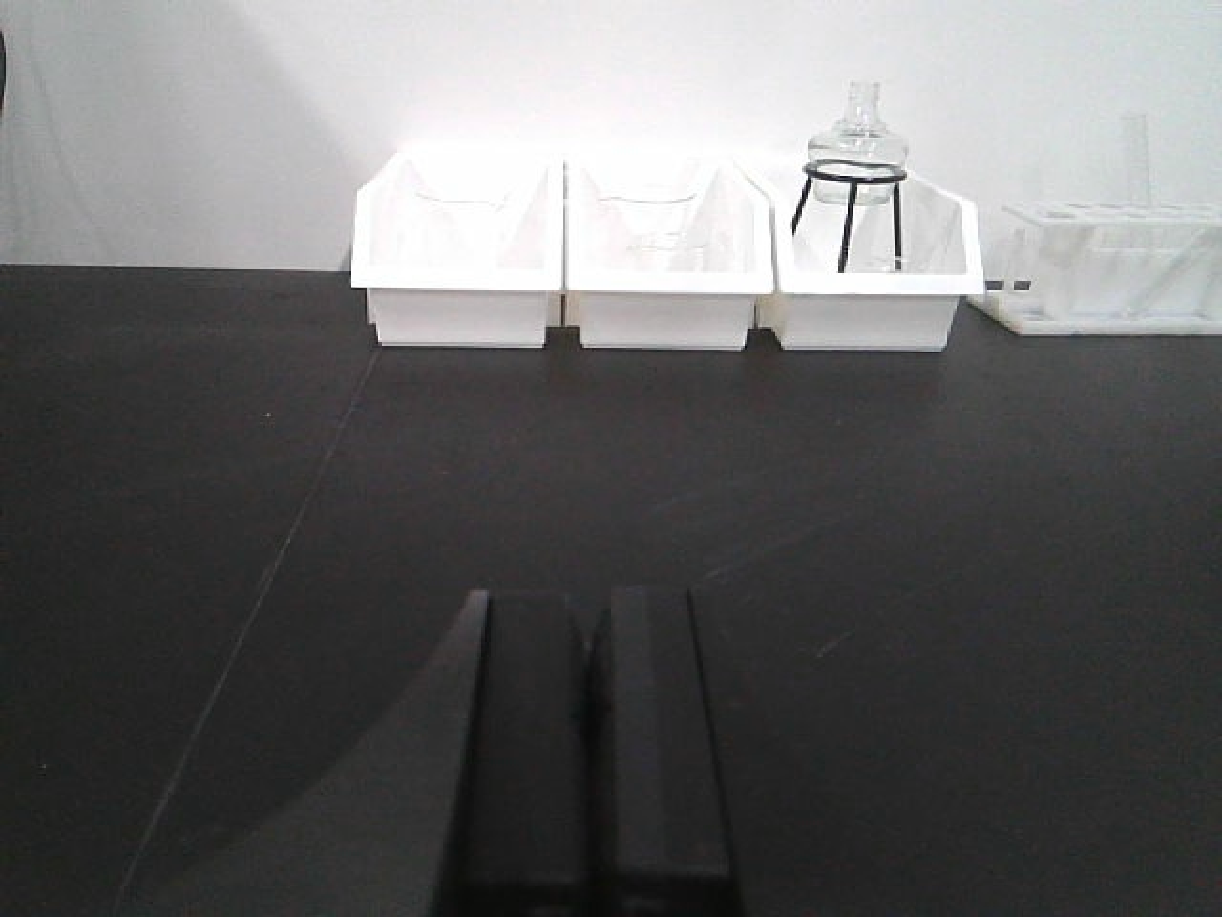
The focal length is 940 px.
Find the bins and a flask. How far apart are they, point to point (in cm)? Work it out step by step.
Bins: at (659, 306), depth ≈ 70.3 cm
Flask: at (856, 149), depth ≈ 71.6 cm
Gap across the image ≈ 19.1 cm
Depth gap = 71.6 − 70.3 = 1.3 cm
Total distance = √(gap across the image² + depth gap²) = √(19.1² + 1.3²) = 19.1 cm
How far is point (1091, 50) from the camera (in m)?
0.839
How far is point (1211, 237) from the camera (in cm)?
77.7
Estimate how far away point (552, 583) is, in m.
0.435
